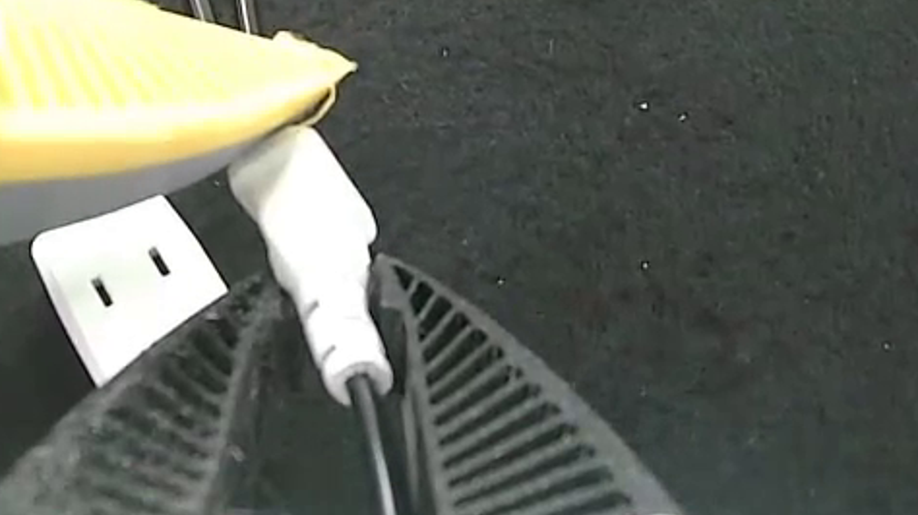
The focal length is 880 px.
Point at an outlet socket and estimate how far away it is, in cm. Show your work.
Location: (124, 285)
Edges: (59, 316), (192, 233)
Apparent size = sqrt((192 - 59)^2 + (316 - 233)^2) = 157 px
Real size ≈ 3.0 cm
Distance from the camera = focal length * real size / apparent size = 880 * 3.0 / 157 = 16.8 cm
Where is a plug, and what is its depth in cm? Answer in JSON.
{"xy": [310, 246], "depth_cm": 12.1}
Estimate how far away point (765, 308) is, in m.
0.216
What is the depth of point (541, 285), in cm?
20.8
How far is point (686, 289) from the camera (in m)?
0.214
